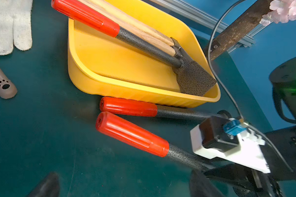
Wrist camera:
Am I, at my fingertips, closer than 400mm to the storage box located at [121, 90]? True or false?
True

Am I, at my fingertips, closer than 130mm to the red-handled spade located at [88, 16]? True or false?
False

